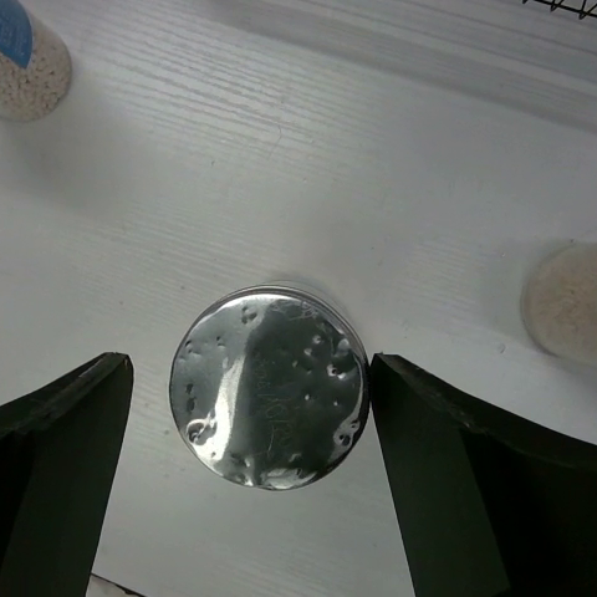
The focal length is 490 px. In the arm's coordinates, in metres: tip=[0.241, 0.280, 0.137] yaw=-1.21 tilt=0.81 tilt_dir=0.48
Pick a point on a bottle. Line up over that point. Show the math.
Bottle: pixel (585, 304)
Going straight down, the gripper lands at: (248, 365)
Gap right in the image ≈ 0.133 m
Gap up in the image ≈ 0.013 m
Image right, in the arm's axes = (cos(yaw), sin(yaw)) = (cos(-1.21), sin(-1.21)) = (0.353, -0.936)
Image up, in the arm's axes = (-sin(yaw), cos(yaw)) = (0.936, 0.353)
Move = gap right * image right + gap up * image up = 0.133 * (0.353, -0.936) + 0.013 * (0.936, 0.353) = (0.059, -0.120) m
New position = tip + move = (0.241, 0.280) + (0.059, -0.120) = (0.300, 0.160) m
Distance to move = sqrt(0.059^2 + (-0.120)^2) = 0.134 m
Lined up before moving (within 0.02 m)? 0.134 >= 0.02, so no
